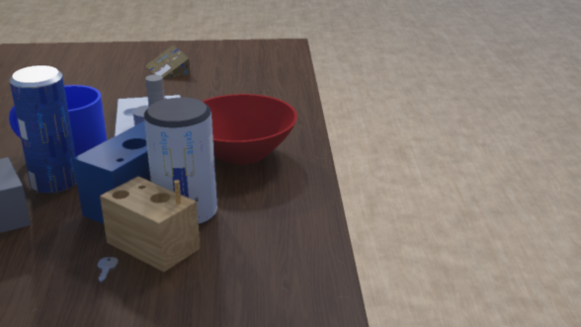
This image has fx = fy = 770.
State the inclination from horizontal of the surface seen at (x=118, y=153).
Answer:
2 degrees
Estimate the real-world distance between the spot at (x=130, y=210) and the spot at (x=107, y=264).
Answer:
0.059 metres
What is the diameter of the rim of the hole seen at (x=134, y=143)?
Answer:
0.027 metres
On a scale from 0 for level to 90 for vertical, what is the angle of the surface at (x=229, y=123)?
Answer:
49 degrees
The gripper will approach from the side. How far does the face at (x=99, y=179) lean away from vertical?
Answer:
0 degrees
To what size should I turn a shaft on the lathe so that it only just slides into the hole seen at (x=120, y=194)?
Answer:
0.017 metres
